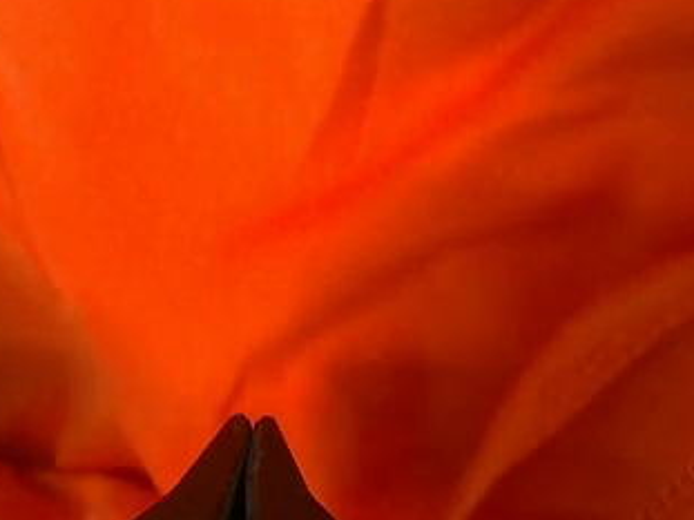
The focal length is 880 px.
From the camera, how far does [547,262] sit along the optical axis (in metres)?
0.149

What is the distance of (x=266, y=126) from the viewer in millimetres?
158

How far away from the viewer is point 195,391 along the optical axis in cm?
18.3

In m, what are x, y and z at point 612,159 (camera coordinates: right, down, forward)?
(0.040, -0.015, 0.137)

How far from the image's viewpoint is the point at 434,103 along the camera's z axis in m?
0.144

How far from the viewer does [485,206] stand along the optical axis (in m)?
0.145

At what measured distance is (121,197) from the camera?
0.567ft

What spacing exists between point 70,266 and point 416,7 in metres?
0.092

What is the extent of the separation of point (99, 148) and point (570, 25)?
0.296 ft

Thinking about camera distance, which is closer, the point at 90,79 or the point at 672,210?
the point at 672,210

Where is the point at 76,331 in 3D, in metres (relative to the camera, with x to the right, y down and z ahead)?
(-0.062, 0.016, 0.197)

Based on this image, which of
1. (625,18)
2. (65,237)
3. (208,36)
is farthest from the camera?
(65,237)

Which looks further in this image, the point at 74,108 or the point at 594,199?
the point at 74,108

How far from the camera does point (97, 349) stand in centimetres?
19.2

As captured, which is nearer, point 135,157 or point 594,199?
point 594,199

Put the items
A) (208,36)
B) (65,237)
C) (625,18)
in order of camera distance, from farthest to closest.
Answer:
(65,237) → (208,36) → (625,18)

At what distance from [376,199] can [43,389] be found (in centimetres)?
11.7

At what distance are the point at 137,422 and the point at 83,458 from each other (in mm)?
40

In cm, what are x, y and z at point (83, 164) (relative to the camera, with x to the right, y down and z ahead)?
(-5.2, -1.9, 17.2)

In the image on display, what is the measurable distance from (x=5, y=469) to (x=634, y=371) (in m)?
0.170

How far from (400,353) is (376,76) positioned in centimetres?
5.1

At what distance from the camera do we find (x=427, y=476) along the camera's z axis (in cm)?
17.3

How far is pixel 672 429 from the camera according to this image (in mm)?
151
